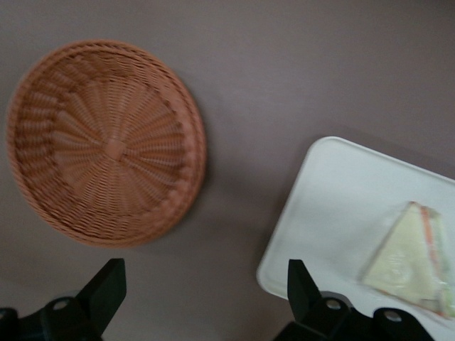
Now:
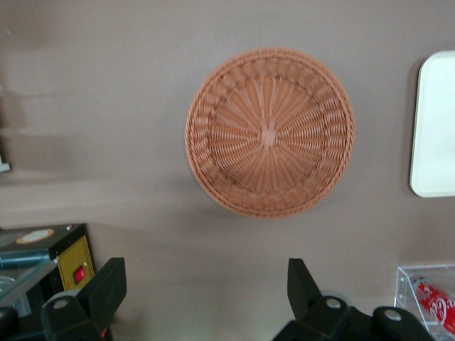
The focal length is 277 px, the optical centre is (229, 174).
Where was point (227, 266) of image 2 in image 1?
[35, 271]
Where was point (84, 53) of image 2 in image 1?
out of view
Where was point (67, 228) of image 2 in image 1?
out of view
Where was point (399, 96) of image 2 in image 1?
[280, 167]
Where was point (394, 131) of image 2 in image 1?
[263, 203]
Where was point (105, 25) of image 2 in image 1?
out of view
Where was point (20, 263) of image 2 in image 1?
out of view
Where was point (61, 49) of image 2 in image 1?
out of view
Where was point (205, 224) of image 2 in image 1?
[26, 215]
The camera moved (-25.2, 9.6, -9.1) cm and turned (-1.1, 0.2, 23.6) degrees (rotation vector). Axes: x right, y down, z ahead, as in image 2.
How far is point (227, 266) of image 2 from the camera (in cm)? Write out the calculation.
In image 1: (35, 271)
Lens distortion: small
With the camera's turn undone = (35, 271) rotated by (1.1, -0.2, -23.6) degrees = (89, 334)
Disparity in x = 89 − 227 = -138 px
Pixels from centre = 89 − 229 = -140 px
Depth = (focal length × move right − pixels from centre × move ahead) ÷ disparity = (277 × (-25.2) − (-140) × (-9.1)) ÷ (-138) = (-6980.4 − 1274) ÷ (-138) = -8254.4 ÷ (-138) = 59.8 cm
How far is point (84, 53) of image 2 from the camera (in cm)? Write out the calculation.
In image 1: out of view, so can't triangulate
Depth by eye ≈ 51.0 cm
